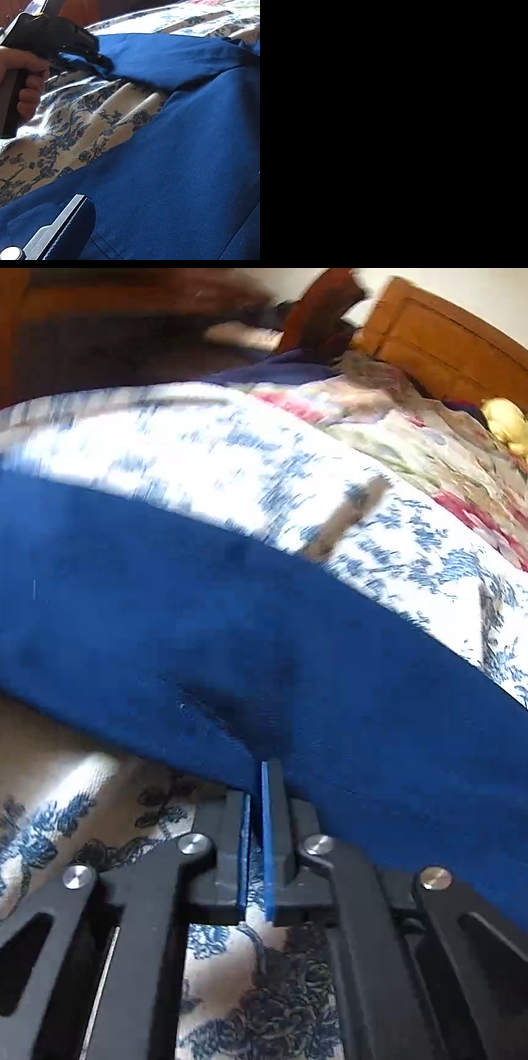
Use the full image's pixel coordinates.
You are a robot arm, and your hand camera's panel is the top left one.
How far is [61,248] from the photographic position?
0.292 ft

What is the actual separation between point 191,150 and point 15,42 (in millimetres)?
212

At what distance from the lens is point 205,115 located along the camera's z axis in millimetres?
210

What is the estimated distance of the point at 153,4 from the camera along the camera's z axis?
1312mm

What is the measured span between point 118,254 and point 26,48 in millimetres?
226

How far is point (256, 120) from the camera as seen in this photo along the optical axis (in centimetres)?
19.4

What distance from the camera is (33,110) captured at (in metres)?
0.29

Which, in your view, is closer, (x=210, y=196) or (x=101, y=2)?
(x=210, y=196)

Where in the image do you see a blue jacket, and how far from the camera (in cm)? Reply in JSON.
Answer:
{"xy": [257, 146], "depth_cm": 16.8}

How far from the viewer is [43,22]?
0.27 meters

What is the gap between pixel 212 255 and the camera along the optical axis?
11.9 cm

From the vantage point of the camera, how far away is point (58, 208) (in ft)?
0.56

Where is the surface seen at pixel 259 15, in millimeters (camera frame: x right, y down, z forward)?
(266, -250, 494)

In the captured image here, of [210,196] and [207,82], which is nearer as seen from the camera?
[210,196]

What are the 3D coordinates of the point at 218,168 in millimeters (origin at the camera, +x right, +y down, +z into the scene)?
(55, 25, 163)

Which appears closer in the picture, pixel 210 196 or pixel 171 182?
pixel 210 196

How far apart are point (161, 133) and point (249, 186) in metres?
0.10

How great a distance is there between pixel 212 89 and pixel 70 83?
24.4 cm
